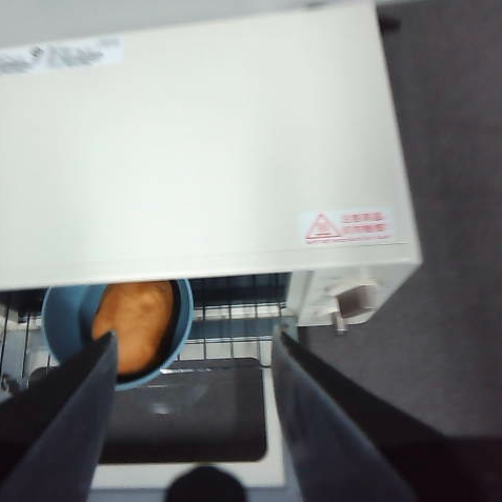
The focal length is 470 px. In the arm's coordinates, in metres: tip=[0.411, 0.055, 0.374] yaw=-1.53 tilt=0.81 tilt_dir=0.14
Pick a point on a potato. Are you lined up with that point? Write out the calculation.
Potato: pixel (135, 321)
Going straight down, the gripper lands at: (236, 435)
Gap right in the picture: about -0.071 m
Gap up in the picture: about 0.071 m
Picture right, in the arm's axes = (cos(yaw), sin(yaw)) = (cos(-1.53), sin(-1.53)) = (0.041, -0.999)
Picture up, in the arm's axes = (-sin(yaw), cos(yaw)) = (0.999, 0.041)
Move = gap right * picture right + gap up * picture up = -0.071 * (0.041, -0.999) + 0.071 * (0.999, 0.041) = (0.068, 0.074) m
Goal = tip + move = (0.411, 0.055) + (0.068, 0.074) = (0.479, 0.129) m
Distance to move = sqrt(0.068^2 + 0.074^2) = 0.100 m
Lined up (within 0.02 m)? 0.100 >= 0.02, so no
